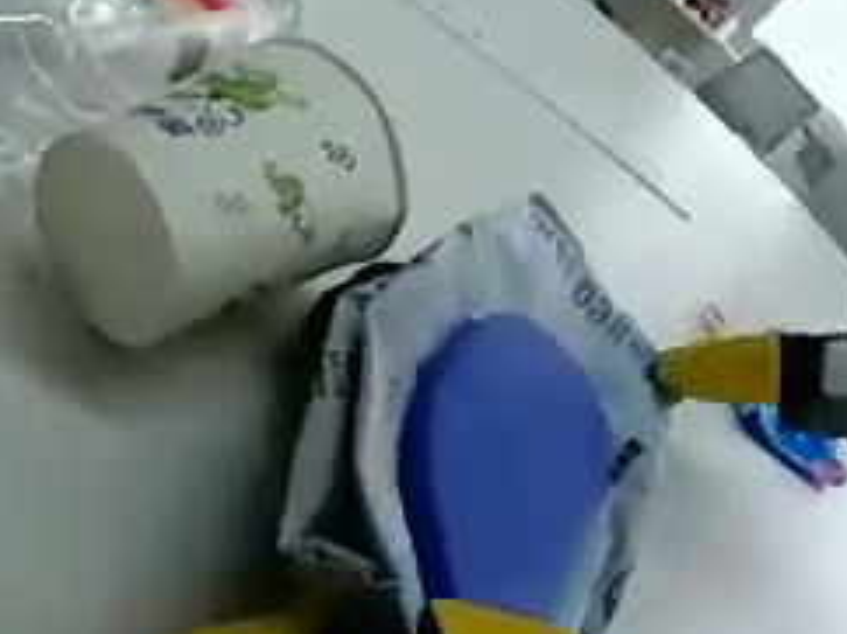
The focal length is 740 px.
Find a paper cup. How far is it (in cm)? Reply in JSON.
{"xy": [225, 187], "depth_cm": 15.9}
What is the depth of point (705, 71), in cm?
330.6
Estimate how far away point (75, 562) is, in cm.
13.7
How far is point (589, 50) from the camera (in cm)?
78.0
